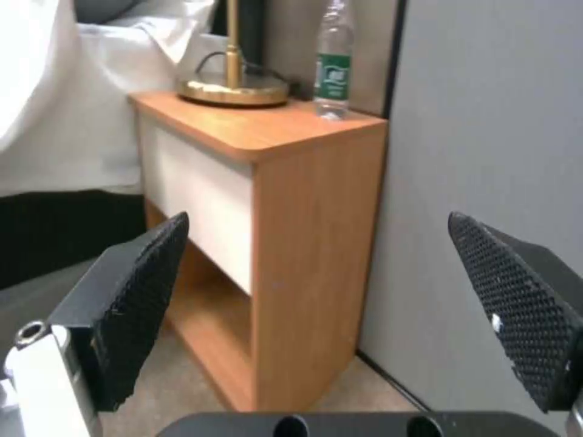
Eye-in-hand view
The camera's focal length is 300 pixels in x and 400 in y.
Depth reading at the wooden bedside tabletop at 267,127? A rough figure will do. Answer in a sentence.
It's roughly 43 centimetres from the lens.

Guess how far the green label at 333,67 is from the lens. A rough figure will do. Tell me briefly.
Approximately 50 centimetres.

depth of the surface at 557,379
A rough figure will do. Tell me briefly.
7 centimetres, roughly.

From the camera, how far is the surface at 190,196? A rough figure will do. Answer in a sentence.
The surface at 190,196 sits about 48 centimetres away.

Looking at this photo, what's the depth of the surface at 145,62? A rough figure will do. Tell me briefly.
About 59 centimetres from the camera.

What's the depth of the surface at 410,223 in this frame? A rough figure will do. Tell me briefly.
57 centimetres.

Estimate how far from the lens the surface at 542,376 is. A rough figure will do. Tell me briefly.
Roughly 7 centimetres from the viewpoint.

